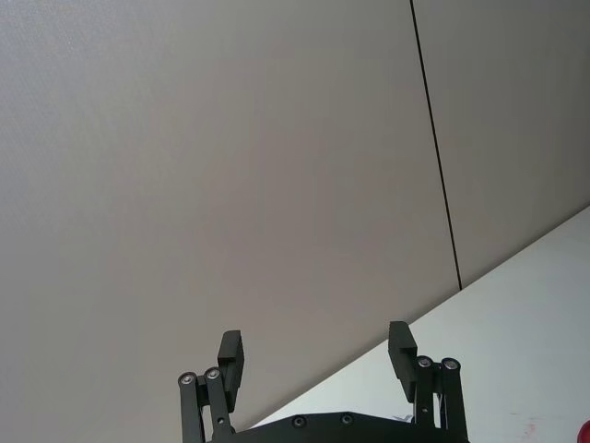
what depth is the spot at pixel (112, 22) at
0.296 m.
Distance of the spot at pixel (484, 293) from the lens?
0.450 m.
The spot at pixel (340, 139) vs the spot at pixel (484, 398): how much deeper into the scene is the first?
0.089 m.
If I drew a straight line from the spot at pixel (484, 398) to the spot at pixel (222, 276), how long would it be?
0.274 m.
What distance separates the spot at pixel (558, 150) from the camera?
0.638 m.
